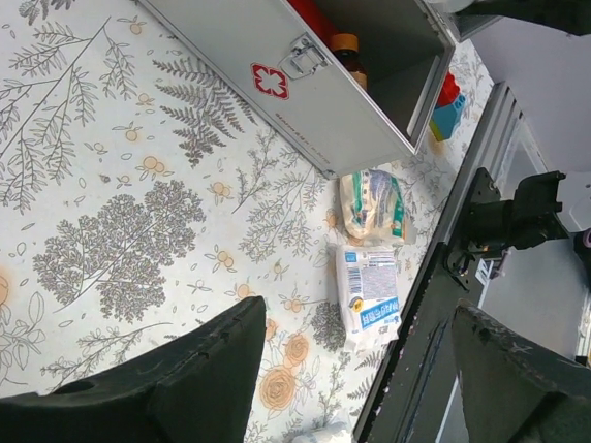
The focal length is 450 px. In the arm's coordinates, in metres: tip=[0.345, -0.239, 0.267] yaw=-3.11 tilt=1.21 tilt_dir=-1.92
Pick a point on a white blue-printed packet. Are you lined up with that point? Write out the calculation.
White blue-printed packet: at (364, 263)
Where the gripper would land if lowered vertically: (119, 322)
Gap right in the picture ≈ 0.233 m
Gap up in the picture ≈ 0.069 m
Picture right, in the arm's axes = (cos(yaw), sin(yaw)) = (cos(-3.11), sin(-3.11)) = (-1.000, -0.032)
Picture up, in the arm's axes = (-sin(yaw), cos(yaw)) = (0.032, -1.000)
Move = gap right × picture right + gap up × picture up = 0.233 × (-1.000, -0.032) + 0.069 × (0.032, -1.000) = (-0.231, -0.076) m
Target = tip + move = (0.345, -0.239) + (-0.231, -0.076) = (0.114, -0.315) m
Length of the move = √((-0.231)² + (-0.076)²) = 0.243 m
Lined up (within 0.02 m)? 0.243 ≥ 0.02, so no
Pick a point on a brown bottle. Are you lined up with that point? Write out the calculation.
Brown bottle: at (342, 43)
Where the gripper would land if lowered vertically: (119, 322)
Gap right in the picture ≈ 0.166 m
Gap up in the picture ≈ 0.285 m
Picture right, in the arm's axes = (cos(yaw), sin(yaw)) = (cos(-3.11), sin(-3.11)) = (-1.000, -0.032)
Picture up, in the arm's axes = (-sin(yaw), cos(yaw)) = (0.032, -1.000)
Move = gap right × picture right + gap up × picture up = 0.166 × (-1.000, -0.032) + 0.285 × (0.032, -1.000) = (-0.157, -0.290) m
Target = tip + move = (0.345, -0.239) + (-0.157, -0.290) = (0.188, -0.529) m
Length of the move = √((-0.157)² + (-0.290)²) = 0.330 m
Lined up (within 0.02 m)? 0.330 ≥ 0.02, so no
